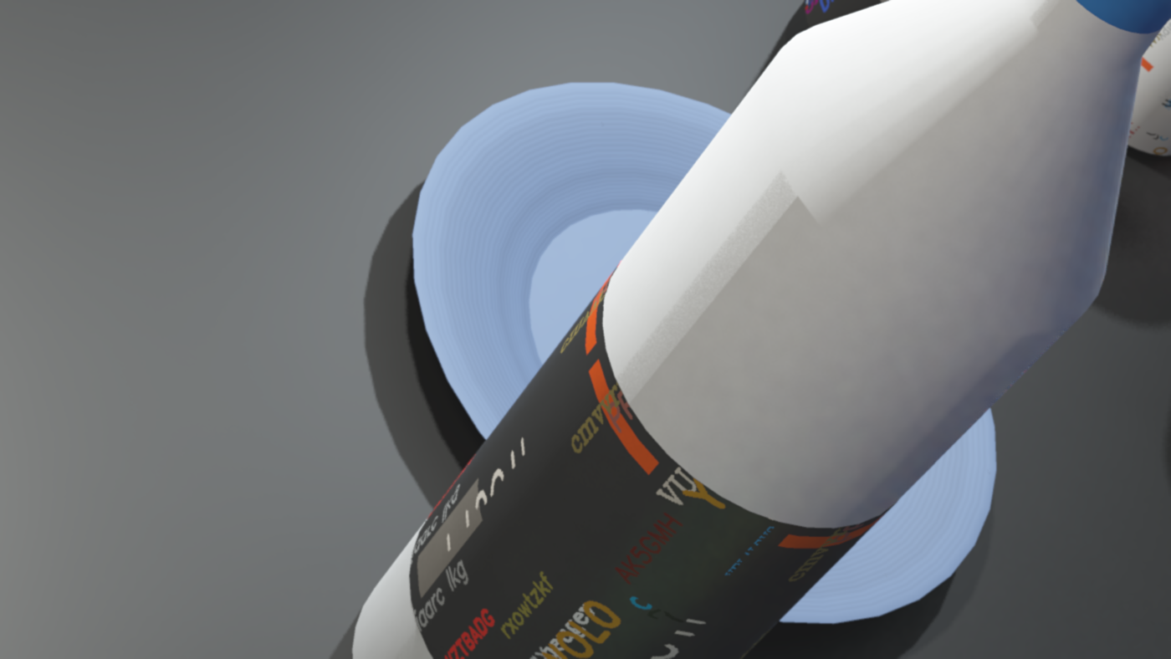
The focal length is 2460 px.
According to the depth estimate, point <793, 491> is 55.6 centimetres from the camera.
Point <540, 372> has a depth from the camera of 61.3 centimetres.
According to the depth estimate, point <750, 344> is 53.3 centimetres from the camera.
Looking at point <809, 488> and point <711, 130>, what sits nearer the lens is point <809, 488>.
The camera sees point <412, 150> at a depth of 81.4 centimetres.
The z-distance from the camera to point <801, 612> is 74.6 centimetres.
